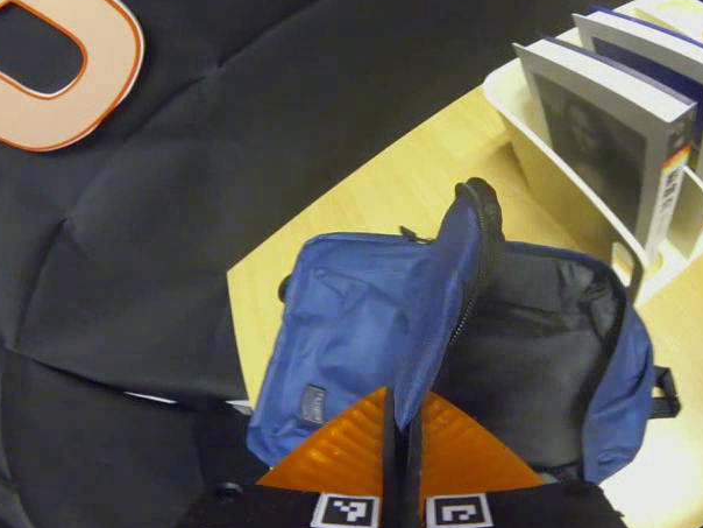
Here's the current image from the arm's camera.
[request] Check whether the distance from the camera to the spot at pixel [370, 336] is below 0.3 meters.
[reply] No
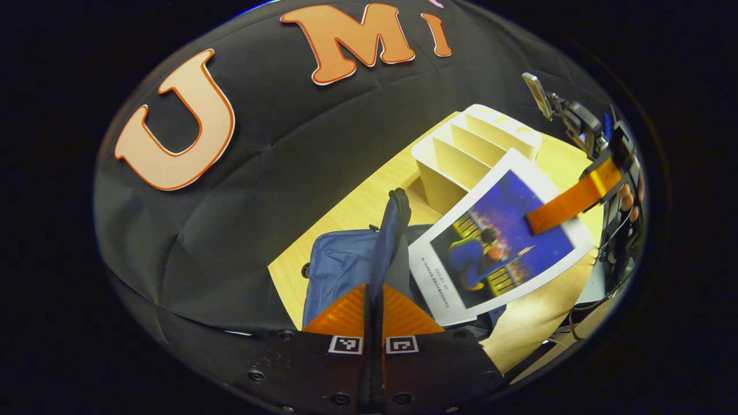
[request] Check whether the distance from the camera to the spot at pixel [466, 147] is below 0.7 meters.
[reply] Yes
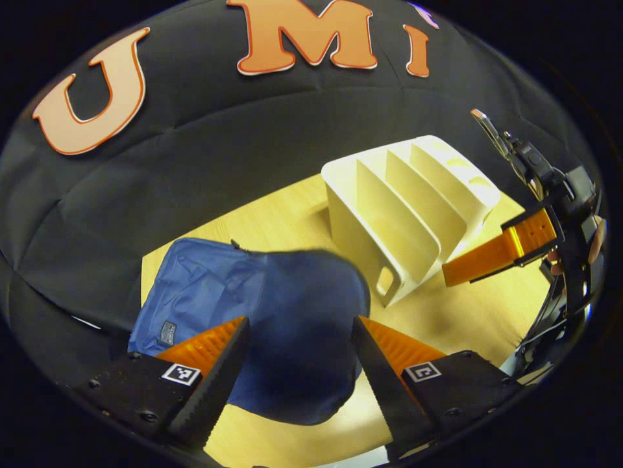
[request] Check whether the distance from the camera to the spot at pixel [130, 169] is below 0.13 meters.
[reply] No
